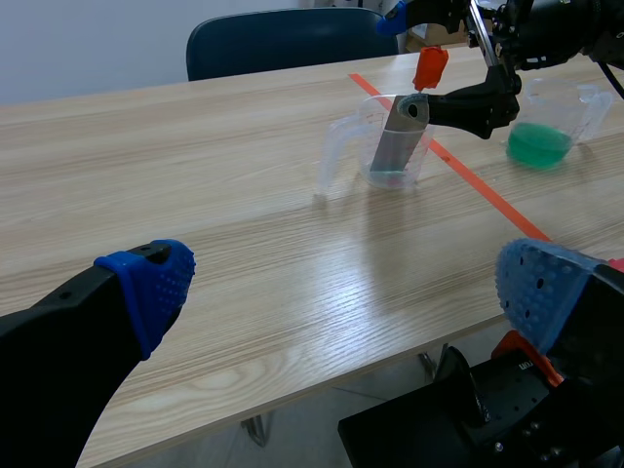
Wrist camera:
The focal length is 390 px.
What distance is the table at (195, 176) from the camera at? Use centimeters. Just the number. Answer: 47.7
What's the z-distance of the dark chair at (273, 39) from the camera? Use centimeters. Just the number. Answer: 74.3
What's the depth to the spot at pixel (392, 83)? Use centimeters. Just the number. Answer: 69.3
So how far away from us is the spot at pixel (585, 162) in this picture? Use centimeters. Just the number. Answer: 51.7
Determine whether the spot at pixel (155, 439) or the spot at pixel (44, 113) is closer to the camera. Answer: spot at pixel (155, 439)
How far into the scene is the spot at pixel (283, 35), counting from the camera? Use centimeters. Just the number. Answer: 75.0
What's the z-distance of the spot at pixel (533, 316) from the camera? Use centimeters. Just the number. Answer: 9.4
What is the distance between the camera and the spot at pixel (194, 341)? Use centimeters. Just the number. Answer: 31.6
